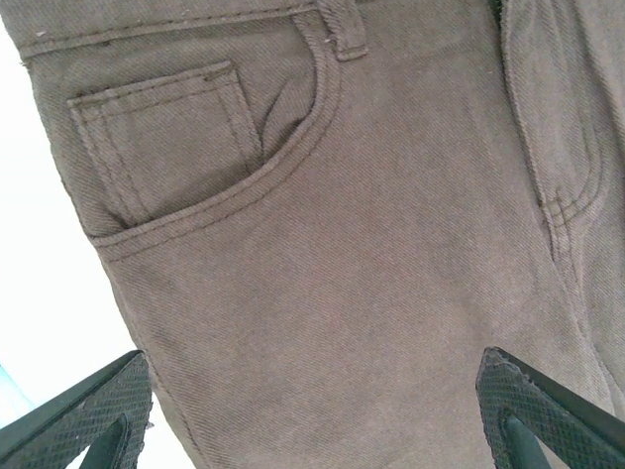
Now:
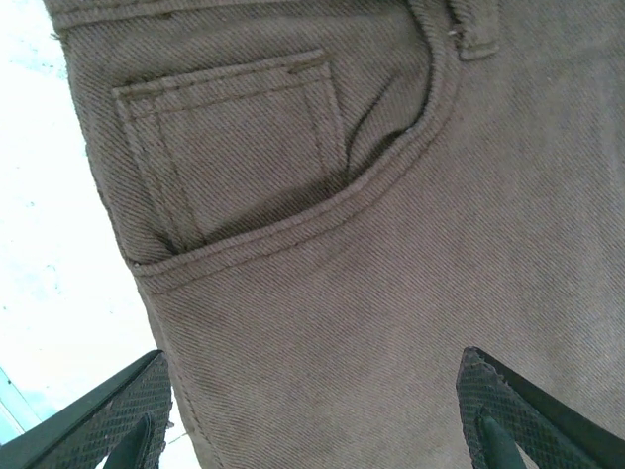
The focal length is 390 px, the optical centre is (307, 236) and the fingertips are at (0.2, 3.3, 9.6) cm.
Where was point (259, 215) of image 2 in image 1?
[192, 194]
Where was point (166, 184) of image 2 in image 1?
[115, 172]
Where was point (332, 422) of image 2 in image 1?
[278, 375]
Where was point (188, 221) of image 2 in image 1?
[135, 201]
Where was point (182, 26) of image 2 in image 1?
[118, 50]
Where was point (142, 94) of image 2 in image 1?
[90, 103]
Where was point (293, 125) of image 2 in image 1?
[212, 120]
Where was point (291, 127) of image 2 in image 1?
[210, 121]
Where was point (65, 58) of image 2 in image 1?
[30, 79]
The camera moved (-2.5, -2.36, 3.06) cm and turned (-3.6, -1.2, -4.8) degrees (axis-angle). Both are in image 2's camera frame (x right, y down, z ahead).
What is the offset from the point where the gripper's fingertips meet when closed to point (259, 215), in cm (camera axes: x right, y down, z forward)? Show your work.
Match in image 1: (192, 194)
Lens distortion: small
Corrected for the turn = (192, 194) rotated by (3.6, 1.2, 4.8) degrees = (205, 160)
Disparity in y = 160 − 215 = -55 px
Pixels from centre = 160 − 236 = -76 px
Depth = (focal length × move down − pixels from centre × move ahead) ÷ disparity = (390 × (-2.36) − (-76) × 3.06) ÷ (-55) = (-920.4 − (-232.56)) ÷ (-55) = -687.84 ÷ (-55) = 12.5 cm
Right of the camera = (x − centre x) × depth ÷ focal length = (259 − 307) × 12.5 ÷ 390 = -1.5 cm
Down from the camera = (y − centre y) × depth ÷ focal length = (215 − 236) × 12.5 ÷ 390 = -0.7 cm
From the fingertips = (right, down, depth) − fingertips = (-1.5, -0.7, 12.5) − (0.2, 3.3, 9.6) = (-1.7, -4.0, 2.9) cm
If I closed now, would that point be between the fingertips? no
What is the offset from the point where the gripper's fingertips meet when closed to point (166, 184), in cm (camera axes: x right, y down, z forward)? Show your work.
Match in image 1: (115, 172)
Lens distortion: small
Corrected for the turn = (115, 172) rotated by (3.6, 1.2, 4.8) degrees = (130, 132)
Disparity in y = 132 − 184 = -52 px
Pixels from centre = 132 − 236 = -104 px
Depth = (focal length × move down − pixels from centre × move ahead) ÷ disparity = (390 × (-2.36) − (-104) × 3.06) ÷ (-52) = (-920.4 − (-318.24)) ÷ (-52) = -602.16 ÷ (-52) = 11.6 cm
Right of the camera = (x − centre x) × depth ÷ focal length = (166 − 307) × 11.6 ÷ 390 = -4.2 cm
Down from the camera = (y − centre y) × depth ÷ focal length = (184 − 236) × 11.6 ÷ 390 = -1.5 cm
From the fingertips = (right, down, depth) − fingertips = (-4.2, -1.5, 11.6) − (0.2, 3.3, 9.6) = (-4.4, -4.8, 2.0) cm
If I closed now, would that point be between the fingertips? no
